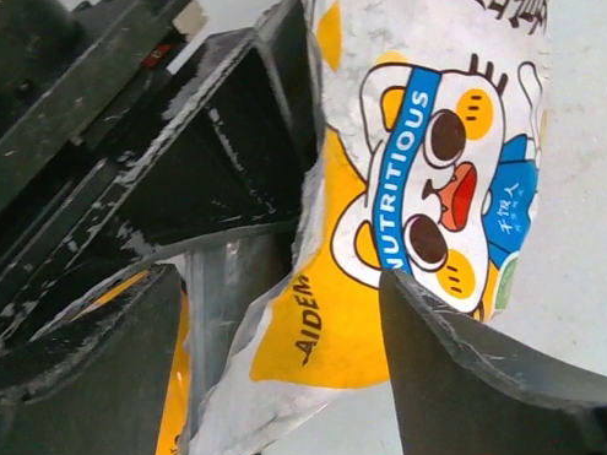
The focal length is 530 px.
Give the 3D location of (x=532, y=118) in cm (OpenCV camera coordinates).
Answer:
(11.5, -5.5, 26.9)

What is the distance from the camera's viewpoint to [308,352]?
19.2 centimetres

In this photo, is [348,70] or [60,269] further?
[348,70]

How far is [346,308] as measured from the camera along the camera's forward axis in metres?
0.199

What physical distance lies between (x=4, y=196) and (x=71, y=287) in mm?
26

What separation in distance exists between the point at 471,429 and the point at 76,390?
60 millimetres

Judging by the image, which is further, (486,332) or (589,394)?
(486,332)

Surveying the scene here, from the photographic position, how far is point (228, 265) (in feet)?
0.581

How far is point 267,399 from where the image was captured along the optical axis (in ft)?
0.614

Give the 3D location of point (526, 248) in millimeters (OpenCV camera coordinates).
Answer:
(162, 15, 391)

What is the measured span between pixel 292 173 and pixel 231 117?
0.034m

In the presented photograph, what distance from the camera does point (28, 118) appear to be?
0.356 feet

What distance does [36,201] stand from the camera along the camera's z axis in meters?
0.119

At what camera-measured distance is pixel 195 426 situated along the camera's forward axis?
16.9 centimetres

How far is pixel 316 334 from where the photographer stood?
19.3 centimetres

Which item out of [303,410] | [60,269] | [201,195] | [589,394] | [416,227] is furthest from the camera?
[416,227]

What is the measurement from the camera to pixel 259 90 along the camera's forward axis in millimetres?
156

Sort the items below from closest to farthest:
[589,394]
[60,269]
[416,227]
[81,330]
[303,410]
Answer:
[589,394], [81,330], [60,269], [303,410], [416,227]

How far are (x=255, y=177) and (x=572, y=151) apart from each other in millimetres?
299

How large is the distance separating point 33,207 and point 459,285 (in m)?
0.184

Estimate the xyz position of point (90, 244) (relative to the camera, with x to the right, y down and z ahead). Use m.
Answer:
(-0.052, 0.004, 0.127)

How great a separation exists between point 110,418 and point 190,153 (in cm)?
7.8

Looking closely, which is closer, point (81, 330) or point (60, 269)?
point (81, 330)
